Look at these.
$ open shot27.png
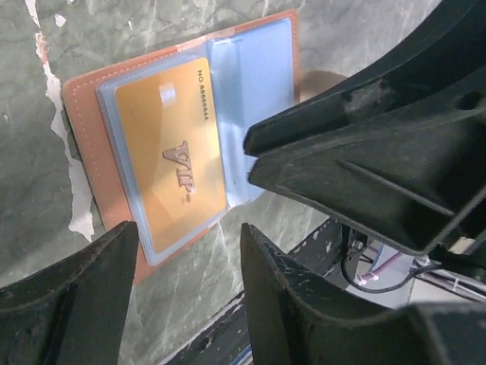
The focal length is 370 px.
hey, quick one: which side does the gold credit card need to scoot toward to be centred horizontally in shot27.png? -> right
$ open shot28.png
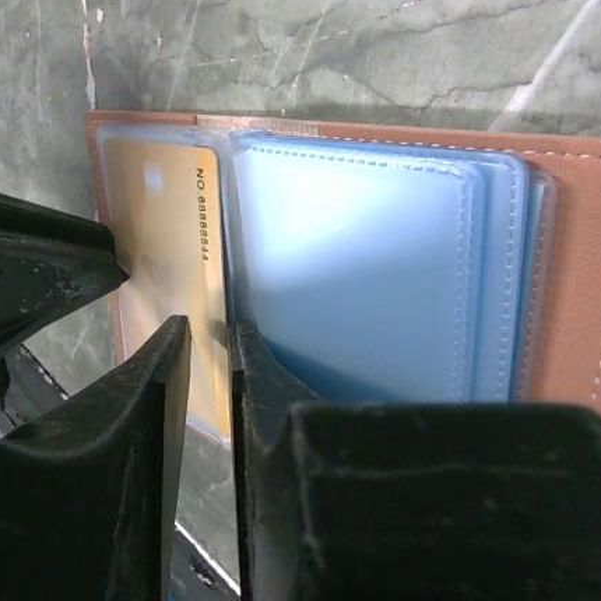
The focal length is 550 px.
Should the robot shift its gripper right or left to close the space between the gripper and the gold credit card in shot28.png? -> left
